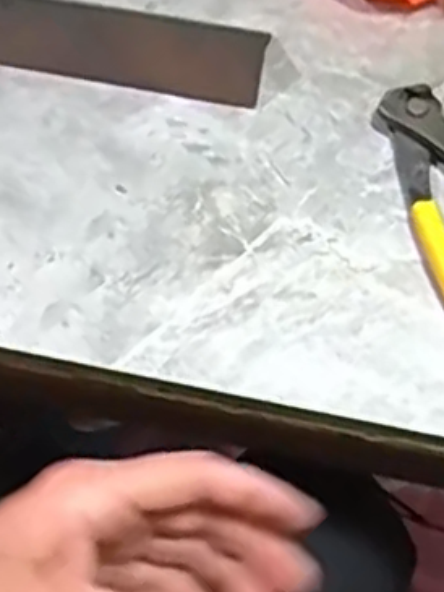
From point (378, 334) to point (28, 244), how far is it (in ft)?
0.53

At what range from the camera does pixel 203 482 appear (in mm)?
335

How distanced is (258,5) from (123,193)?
137mm

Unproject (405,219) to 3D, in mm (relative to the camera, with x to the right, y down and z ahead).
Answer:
(84, -35, 442)

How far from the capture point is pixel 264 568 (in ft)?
1.19

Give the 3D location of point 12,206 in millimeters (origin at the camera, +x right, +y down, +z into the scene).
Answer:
(-99, -42, 439)

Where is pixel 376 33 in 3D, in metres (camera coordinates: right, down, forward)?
(0.080, -0.137, 0.497)

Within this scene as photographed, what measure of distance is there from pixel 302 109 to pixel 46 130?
128 mm

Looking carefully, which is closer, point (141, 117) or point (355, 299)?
point (355, 299)

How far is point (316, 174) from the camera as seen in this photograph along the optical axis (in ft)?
1.49

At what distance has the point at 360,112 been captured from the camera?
0.47 meters

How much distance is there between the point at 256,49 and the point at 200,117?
1.74 inches

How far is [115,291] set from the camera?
1.377 feet

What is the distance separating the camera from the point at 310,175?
45.3 cm

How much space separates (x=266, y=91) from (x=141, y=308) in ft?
0.45

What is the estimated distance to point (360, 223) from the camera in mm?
441

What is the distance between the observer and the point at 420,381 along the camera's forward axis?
1.334 feet

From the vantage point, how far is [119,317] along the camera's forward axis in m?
0.41

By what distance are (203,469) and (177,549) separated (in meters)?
0.05
